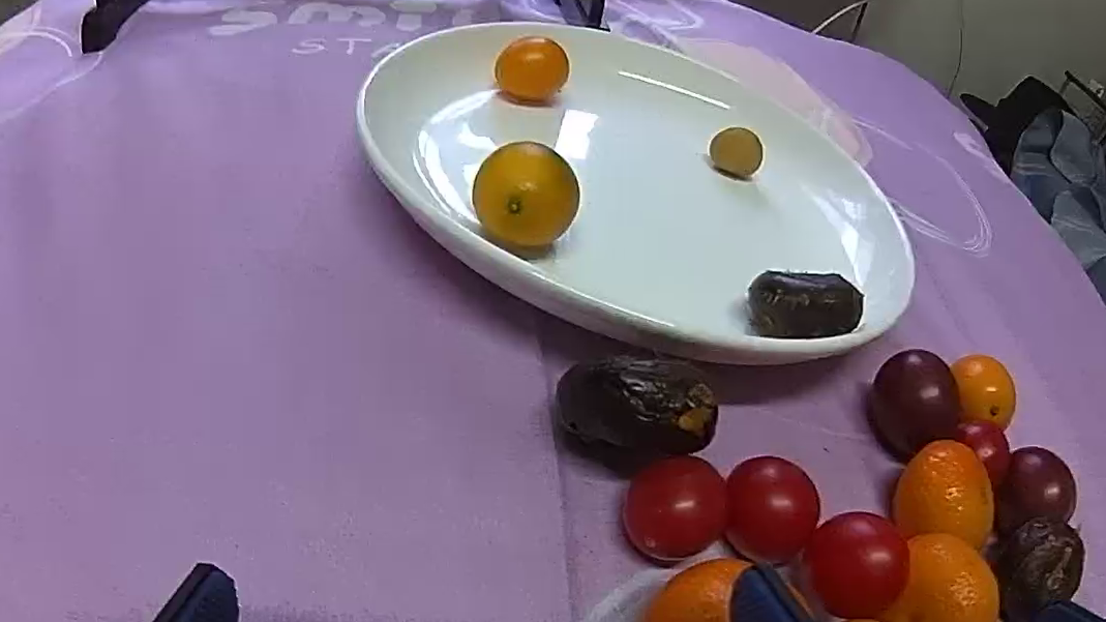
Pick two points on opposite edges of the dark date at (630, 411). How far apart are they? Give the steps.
Real size ~ 4.4 cm
Edges: (555, 411), (717, 411)
Apparent size = 717 - 555 = 162 px
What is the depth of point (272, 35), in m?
0.325
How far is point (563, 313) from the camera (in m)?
0.189
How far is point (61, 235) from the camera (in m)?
0.208
